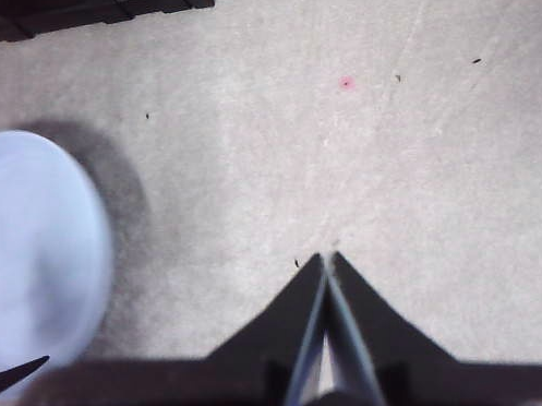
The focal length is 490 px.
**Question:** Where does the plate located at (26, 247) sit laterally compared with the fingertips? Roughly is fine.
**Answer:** 0.24 m to the left.

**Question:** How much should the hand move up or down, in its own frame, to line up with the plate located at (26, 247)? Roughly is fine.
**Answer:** 0.13 m down.

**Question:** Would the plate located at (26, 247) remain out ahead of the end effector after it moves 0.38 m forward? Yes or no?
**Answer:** No.

